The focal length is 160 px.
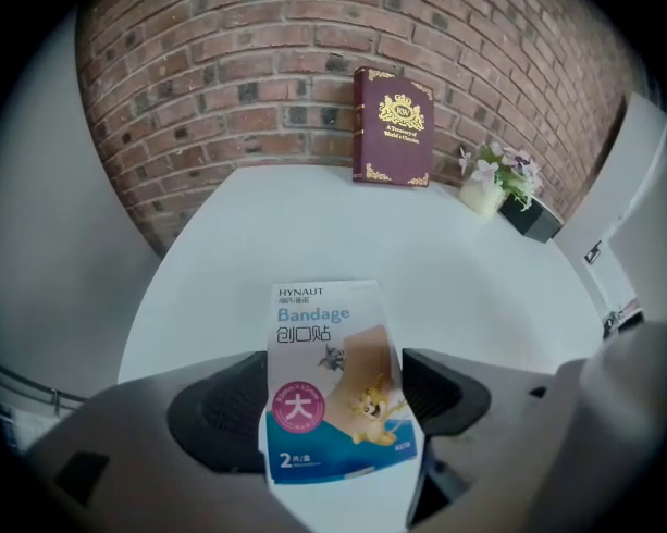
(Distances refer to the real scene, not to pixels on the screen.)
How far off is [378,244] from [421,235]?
82 mm

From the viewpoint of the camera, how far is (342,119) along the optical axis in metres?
0.282

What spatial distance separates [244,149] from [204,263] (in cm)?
30.8

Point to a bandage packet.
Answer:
[337,348]

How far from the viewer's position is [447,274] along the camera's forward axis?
7.47 inches

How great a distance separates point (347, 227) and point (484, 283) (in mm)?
219

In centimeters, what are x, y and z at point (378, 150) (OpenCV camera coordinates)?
(7.8, -20.7, 25.0)

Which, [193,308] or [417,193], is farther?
[417,193]

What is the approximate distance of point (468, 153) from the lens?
0.329 metres

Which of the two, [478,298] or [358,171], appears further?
[358,171]

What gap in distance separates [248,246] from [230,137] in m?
0.310

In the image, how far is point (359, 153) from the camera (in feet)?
0.834

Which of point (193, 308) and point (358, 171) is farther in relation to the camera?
point (358, 171)

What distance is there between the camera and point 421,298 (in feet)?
0.545

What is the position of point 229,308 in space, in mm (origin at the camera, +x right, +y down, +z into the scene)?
(-100, 40, 139)

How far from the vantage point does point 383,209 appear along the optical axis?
0.260 meters

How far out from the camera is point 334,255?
7.53 inches

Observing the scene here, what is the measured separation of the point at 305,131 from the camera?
0.297m
